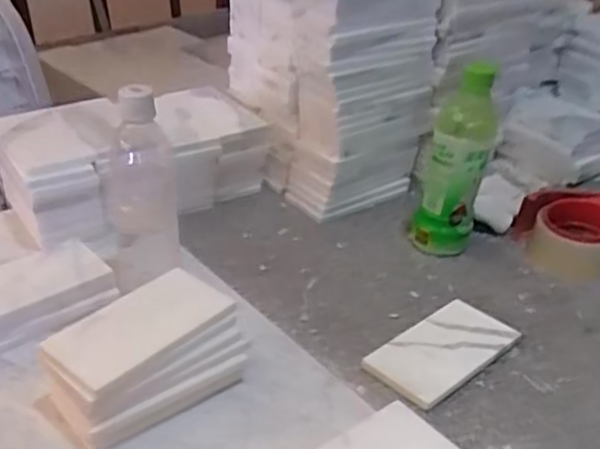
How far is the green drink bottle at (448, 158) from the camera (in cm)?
72.4
